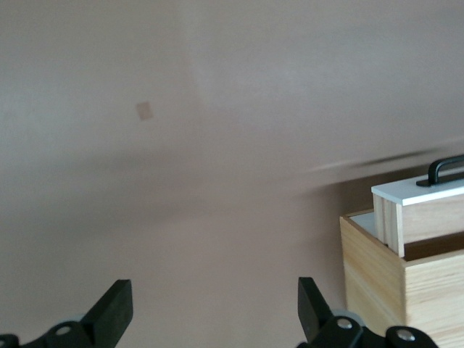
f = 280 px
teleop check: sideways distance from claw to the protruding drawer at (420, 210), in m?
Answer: right: 0.307 m
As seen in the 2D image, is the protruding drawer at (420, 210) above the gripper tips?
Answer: yes
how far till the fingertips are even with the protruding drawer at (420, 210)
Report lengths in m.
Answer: ~0.280 m
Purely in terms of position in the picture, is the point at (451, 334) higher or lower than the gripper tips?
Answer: lower
